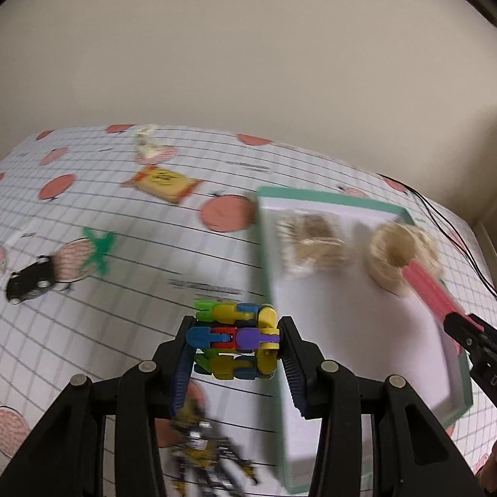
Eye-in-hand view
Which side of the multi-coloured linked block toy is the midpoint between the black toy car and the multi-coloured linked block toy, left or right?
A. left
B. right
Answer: A.
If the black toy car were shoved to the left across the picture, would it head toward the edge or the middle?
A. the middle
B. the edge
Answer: B.
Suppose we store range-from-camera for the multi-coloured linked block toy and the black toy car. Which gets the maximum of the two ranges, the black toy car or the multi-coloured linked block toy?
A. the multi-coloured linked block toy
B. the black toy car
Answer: B.
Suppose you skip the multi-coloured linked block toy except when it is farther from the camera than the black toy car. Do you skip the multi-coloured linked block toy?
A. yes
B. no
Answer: A.
